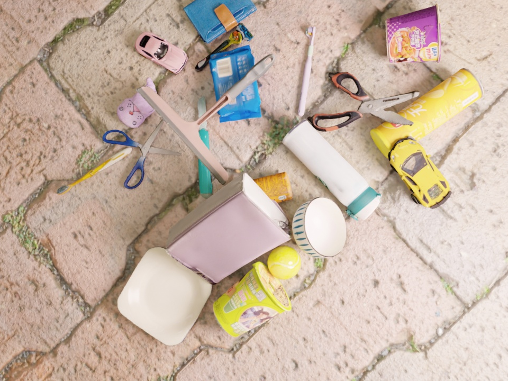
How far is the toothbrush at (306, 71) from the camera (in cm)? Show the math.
Opposite edges: (311, 26), (301, 116)
Real span across the line of sight: about 18.8 cm
Span in the image = sqrt((311 - 301)^2 + (116 - 26)^2) = 91 px
Focal length: about 490 px
Distance from the camera = focal length * real span / span in the image = 490 * 18.8 / 91 = 101.2 cm
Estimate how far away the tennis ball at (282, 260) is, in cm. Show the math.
Opposite edges: (266, 262), (301, 262)
Real span across the line of sight: about 6.7 cm
Span in the image = 301 - 266 = 35 px
Distance from the camera = focal length * real span / span in the image = 490 * 6.7 / 35 = 93.8 cm
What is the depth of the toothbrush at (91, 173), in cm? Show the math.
Opposite edges: (57, 193), (132, 148)
Real span across the line of sight: about 18.9 cm
Span in the image = sqrt((132 - 57)^2 + (193 - 148)^2) = 87 px
Distance from the camera = focal length * real span / span in the image = 490 * 18.9 / 87 = 106.4 cm
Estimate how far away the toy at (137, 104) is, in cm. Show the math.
Opposite edges: (119, 119), (155, 86)
Real span across the line of sight: about 10.4 cm
Span in the image = sqrt((155 - 119)^2 + (119 - 86)^2) = 49 px
Distance from the camera = focal length * real span / span in the image = 490 * 10.4 / 49 = 104.0 cm
